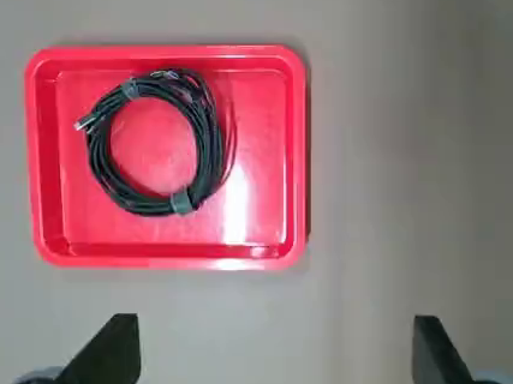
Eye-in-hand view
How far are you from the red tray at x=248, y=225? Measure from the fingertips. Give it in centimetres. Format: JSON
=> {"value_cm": 43.8}
